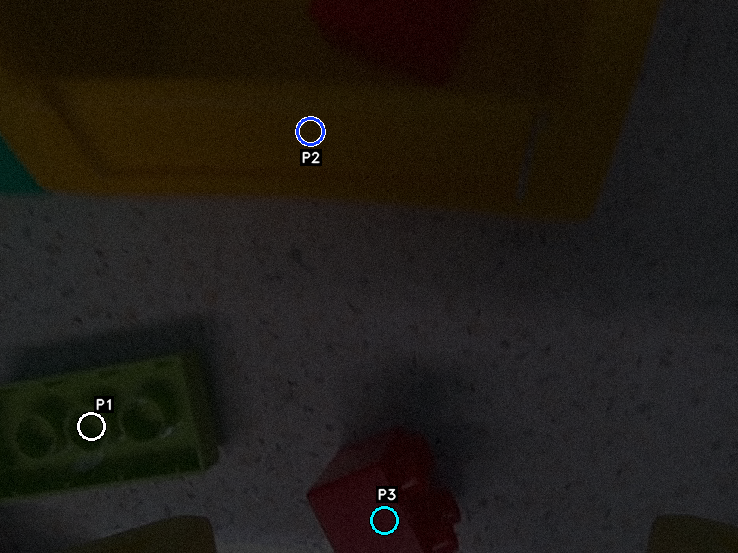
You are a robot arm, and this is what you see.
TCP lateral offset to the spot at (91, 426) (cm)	9.2 to the left
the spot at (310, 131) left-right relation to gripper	left
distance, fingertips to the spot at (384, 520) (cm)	4.4
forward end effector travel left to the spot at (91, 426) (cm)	6.8
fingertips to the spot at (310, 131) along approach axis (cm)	5.3
